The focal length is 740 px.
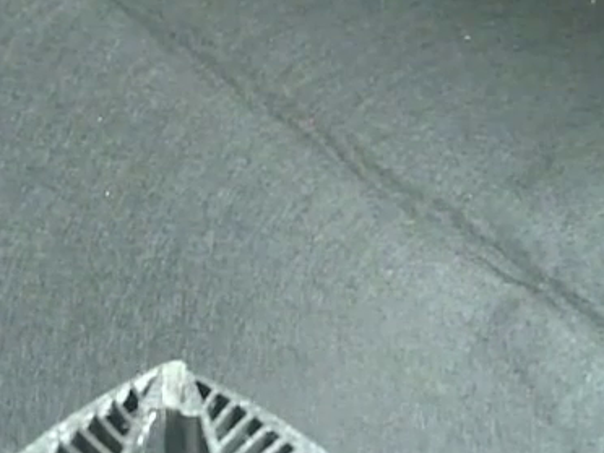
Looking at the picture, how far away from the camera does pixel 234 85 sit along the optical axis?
29.6cm

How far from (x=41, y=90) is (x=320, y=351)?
153mm

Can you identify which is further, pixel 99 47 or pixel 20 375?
pixel 99 47

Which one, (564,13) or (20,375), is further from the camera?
(564,13)

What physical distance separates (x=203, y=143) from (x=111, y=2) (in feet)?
0.289

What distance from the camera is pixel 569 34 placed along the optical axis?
32.4cm

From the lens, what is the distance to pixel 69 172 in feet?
0.876

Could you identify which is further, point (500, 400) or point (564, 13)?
point (564, 13)

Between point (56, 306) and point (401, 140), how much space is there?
0.463 feet

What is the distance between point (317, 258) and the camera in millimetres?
254

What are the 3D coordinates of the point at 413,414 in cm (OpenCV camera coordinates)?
(3.4, 5.7, 22.6)

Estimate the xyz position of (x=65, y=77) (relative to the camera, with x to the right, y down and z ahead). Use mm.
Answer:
(-95, -60, 292)

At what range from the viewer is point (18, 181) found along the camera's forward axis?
10.37 inches

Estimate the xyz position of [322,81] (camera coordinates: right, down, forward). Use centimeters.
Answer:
(0.8, -5.8, 30.1)

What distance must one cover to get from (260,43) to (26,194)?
11.5cm

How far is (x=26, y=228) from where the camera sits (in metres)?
0.253

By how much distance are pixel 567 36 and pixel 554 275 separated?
0.118 metres

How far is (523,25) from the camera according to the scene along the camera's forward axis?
32.5cm

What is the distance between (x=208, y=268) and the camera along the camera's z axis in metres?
0.249

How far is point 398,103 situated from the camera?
29.7cm
